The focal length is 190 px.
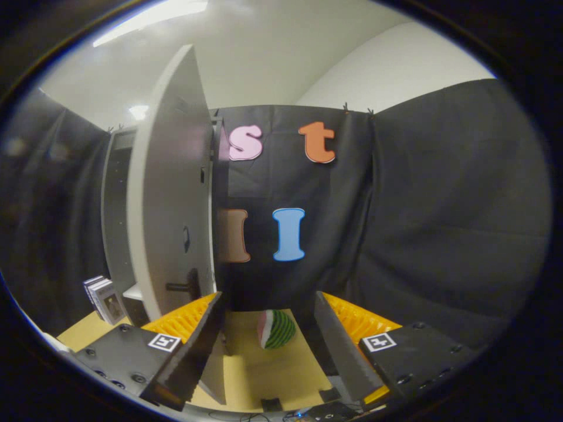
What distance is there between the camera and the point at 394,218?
0.760 m

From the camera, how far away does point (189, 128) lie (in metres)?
0.259

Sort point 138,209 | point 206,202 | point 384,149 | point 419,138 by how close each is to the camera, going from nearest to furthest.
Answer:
1. point 138,209
2. point 206,202
3. point 419,138
4. point 384,149

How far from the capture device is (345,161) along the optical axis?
2.970 feet

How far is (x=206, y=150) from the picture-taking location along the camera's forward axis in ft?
1.345

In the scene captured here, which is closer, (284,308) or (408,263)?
(408,263)

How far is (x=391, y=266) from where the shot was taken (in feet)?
2.400

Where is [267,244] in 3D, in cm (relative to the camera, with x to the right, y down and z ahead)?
(-6.8, 19.2, 93.8)

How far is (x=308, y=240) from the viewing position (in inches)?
37.84

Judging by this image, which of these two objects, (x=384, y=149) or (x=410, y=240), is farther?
(x=384, y=149)

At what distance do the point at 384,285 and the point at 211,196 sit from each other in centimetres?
84.4

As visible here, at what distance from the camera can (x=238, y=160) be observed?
88.4 centimetres

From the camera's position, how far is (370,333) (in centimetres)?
7.8

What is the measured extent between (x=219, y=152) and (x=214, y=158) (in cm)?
2.6

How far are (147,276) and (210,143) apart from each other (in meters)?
0.409

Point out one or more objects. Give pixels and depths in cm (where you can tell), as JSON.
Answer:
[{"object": "white shoe cabinet door", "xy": [166, 193]}, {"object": "watermelon-patterned ball", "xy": [276, 329], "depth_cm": 63.5}, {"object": "floor", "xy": [272, 375]}]

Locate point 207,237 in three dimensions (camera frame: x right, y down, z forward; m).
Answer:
(-0.183, 0.074, 0.445)

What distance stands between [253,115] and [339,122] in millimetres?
458
